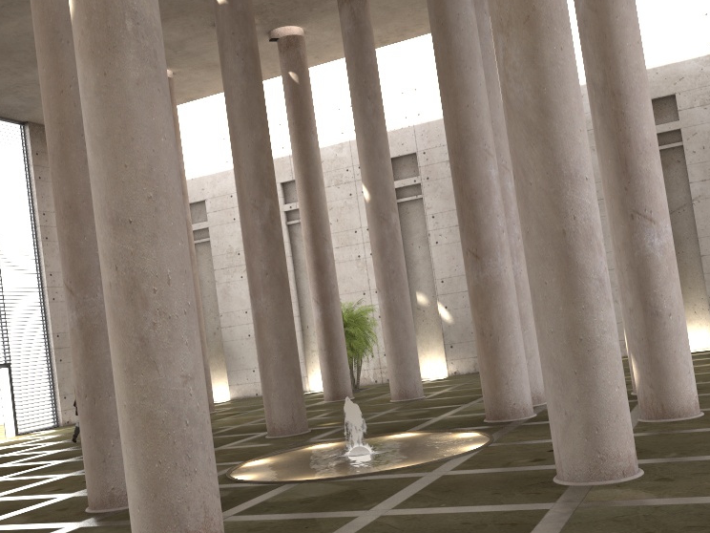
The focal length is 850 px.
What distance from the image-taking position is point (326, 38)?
25.2 m

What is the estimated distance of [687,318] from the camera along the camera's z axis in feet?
80.0

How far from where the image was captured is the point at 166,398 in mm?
7231

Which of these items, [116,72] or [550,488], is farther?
[550,488]

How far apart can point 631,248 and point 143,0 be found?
740cm

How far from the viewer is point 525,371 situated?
1407 cm

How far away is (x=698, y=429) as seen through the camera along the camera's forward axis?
10528 millimetres

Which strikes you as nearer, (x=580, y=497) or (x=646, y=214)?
(x=580, y=497)

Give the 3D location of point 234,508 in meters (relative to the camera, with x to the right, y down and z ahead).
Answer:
(-1.35, 2.71, 9.41)

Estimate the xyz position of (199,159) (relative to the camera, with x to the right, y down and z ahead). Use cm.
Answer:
(-570, -394, 3119)

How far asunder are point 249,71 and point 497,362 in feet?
24.6

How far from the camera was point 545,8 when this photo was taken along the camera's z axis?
27.9ft

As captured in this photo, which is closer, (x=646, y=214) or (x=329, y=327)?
(x=646, y=214)

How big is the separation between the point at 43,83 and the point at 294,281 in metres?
19.0

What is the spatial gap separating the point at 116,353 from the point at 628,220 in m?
7.52

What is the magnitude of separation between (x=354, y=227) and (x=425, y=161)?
3262 mm

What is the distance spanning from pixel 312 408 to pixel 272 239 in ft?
22.8

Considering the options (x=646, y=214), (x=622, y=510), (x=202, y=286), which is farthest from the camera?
(x=202, y=286)

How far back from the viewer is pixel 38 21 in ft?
35.9

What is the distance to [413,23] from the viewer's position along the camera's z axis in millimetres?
24892

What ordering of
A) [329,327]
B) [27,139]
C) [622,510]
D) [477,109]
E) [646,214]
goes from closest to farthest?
[622,510], [646,214], [477,109], [329,327], [27,139]

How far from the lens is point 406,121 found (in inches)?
1098

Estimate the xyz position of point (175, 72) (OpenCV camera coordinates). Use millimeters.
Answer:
(-5554, -5990, 26276)
